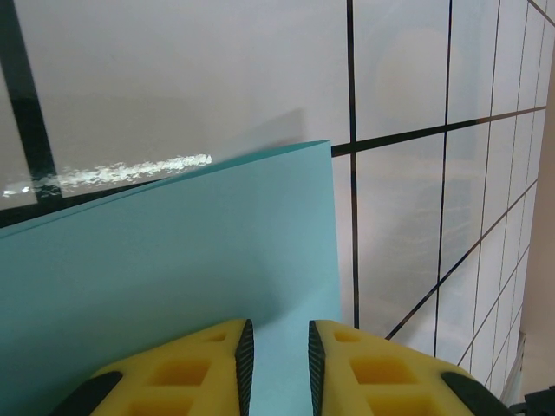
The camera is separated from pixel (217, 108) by 83 mm.
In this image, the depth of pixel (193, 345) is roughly 74 mm.
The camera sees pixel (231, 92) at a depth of 86 mm.
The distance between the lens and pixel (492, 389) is 441 mm.
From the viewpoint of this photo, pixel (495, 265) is 350 mm away.
